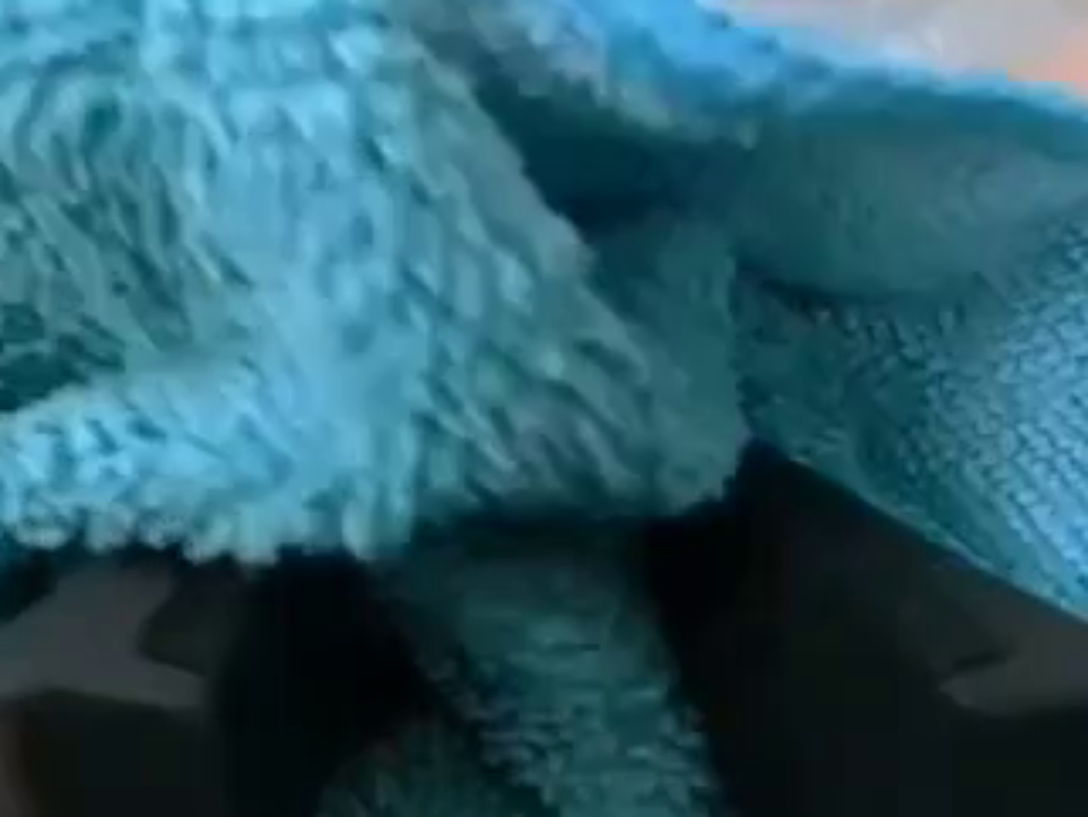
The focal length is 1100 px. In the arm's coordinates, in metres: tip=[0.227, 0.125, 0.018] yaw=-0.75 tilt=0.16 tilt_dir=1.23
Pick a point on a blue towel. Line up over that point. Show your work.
Blue towel: pixel (347, 225)
Going straight down, the gripper lands at: (518, 458)
Error right in the image ≈ -0.012 m
Error up in the image ≈ 0.029 m
Image right, in the arm's axes = (cos(yaw), sin(yaw)) = (cos(-0.75), sin(-0.75)) = (0.732, -0.682)
Image up, in the arm's axes = (-sin(yaw), cos(yaw)) = (0.682, 0.732)
Move = error right * image right + error up * image up = -0.012 * (0.732, -0.682) + 0.029 * (0.682, 0.732) = (0.011, 0.029) m
Goal = tip + move = (0.227, 0.125) + (0.011, 0.029) = (0.238, 0.154) m
Distance to move = sqrt(0.011^2 + 0.029^2) = 0.031 m
Lined up before the move (within 0.02 m)? 0.031 >= 0.02, so no
